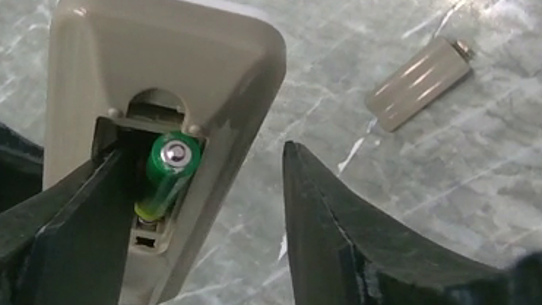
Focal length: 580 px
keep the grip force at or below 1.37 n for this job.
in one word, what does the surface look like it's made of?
marble
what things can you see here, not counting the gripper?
a grey device, a green battery and a loose cover
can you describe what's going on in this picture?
a grey handheld device has its battery compartment open, with a green battery inside. a small grey cover lies off to the right on a marble-look surface. dark gripper fingers show at the bottom of the view.
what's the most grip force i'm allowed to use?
1.37 n
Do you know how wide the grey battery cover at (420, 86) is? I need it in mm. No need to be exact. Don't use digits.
Twenty-five millimetres
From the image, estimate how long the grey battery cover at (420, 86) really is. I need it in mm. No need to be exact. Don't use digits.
Sixty millimetres
